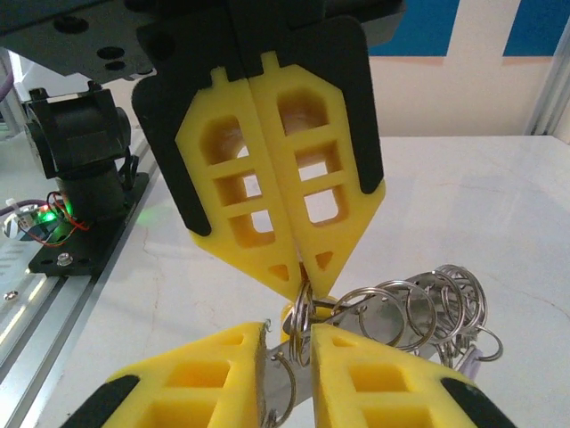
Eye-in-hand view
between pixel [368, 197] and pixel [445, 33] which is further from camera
Pixel [445, 33]
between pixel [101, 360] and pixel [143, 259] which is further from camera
Pixel [143, 259]
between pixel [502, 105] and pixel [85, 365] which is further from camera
Pixel [502, 105]
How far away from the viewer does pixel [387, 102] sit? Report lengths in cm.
Roughly 67.8 centimeters
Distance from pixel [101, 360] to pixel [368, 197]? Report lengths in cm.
Roughly 26.2 centimeters
